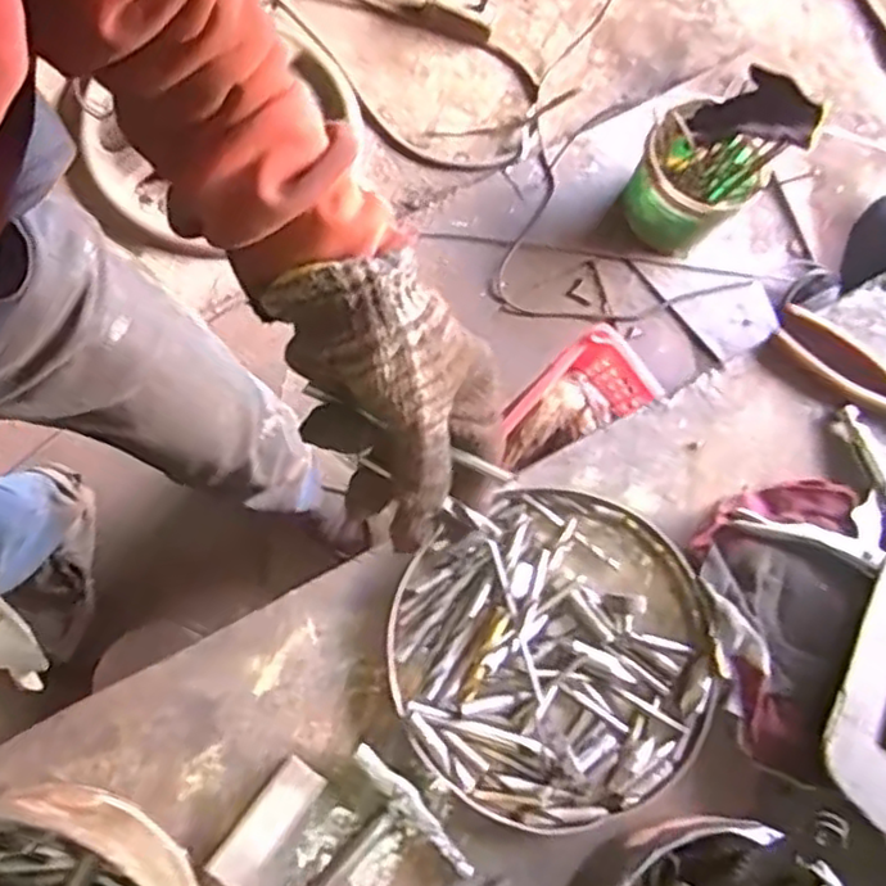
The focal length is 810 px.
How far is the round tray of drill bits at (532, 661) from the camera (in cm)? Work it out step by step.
Edge pixels: (548, 487), (548, 836)
Real size: about 22.4 cm
Size in the image = 836 - 487 = 349 px
Depth = focal length * real size / size in the image = 810 * 22.4 / 349 = 52.0 cm
